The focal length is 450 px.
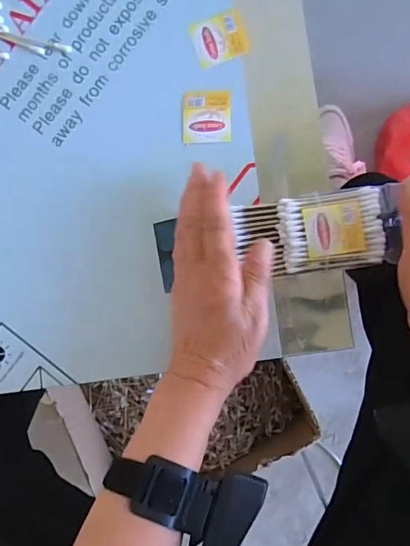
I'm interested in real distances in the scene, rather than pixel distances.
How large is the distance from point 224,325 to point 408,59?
2.674ft

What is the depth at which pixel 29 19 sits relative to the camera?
391 mm

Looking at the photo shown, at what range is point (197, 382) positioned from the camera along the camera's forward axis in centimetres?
30.3

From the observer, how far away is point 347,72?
0.926 meters

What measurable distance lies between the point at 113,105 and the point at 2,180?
11.5 cm

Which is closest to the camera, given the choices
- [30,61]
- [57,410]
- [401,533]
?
[401,533]

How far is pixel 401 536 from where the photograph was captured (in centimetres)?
35.3

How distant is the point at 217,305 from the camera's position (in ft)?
0.997

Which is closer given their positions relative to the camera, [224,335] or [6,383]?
[224,335]

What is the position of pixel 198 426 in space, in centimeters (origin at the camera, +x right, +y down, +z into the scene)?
(-0.5, 10.3, 29.7)

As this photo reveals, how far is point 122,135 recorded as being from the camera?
38.3 cm

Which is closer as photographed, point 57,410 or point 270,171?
point 270,171

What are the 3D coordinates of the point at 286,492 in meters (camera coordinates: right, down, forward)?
(0.142, 0.383, 0.772)

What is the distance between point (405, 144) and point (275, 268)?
1.717 feet

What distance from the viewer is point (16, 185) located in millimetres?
385

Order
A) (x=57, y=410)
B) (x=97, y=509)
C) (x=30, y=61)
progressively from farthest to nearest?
(x=57, y=410)
(x=30, y=61)
(x=97, y=509)

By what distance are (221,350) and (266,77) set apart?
0.228 m

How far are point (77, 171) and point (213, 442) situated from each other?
49.8 cm

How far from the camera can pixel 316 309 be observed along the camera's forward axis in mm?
365

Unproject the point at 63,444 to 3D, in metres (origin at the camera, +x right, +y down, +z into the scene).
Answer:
(-0.217, 0.264, 0.674)

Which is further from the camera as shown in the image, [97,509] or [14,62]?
[14,62]

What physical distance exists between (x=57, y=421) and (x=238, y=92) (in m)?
0.546

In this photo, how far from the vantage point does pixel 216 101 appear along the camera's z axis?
14.86 inches
